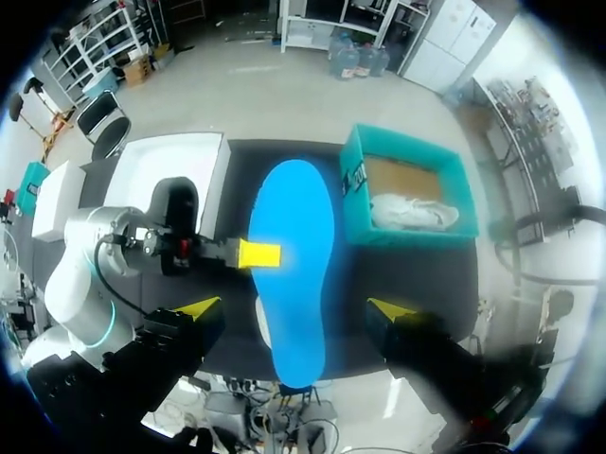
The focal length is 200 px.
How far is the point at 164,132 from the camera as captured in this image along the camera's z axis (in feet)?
4.641

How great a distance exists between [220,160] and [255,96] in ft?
5.085

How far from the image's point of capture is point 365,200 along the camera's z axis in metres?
0.398

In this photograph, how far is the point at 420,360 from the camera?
0.049m

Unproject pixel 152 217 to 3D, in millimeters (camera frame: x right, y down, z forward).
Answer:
(-155, -12, 174)

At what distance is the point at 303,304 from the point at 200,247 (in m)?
0.117

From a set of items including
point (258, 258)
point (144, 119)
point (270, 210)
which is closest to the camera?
point (258, 258)

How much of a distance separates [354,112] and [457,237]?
65.53 inches

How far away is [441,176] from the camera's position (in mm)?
579

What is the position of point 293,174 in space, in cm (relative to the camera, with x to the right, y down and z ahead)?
(-0.4, -5.9, 21.4)

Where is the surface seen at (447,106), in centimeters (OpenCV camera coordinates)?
(224.8, -182.0, 192.3)

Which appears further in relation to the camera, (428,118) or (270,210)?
(428,118)

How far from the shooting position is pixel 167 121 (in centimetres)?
144.7

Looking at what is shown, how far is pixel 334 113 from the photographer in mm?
1599

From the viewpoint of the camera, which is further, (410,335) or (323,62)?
(323,62)

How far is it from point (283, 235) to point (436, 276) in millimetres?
594

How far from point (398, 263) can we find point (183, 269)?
21.45 inches

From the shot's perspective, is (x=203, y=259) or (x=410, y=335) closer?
(x=410, y=335)

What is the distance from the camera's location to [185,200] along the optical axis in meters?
0.208

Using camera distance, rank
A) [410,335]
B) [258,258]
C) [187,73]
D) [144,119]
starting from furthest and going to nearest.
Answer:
[187,73]
[144,119]
[258,258]
[410,335]

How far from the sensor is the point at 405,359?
0.058 m

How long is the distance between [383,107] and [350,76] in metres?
0.520

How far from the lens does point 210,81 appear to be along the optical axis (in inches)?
63.43
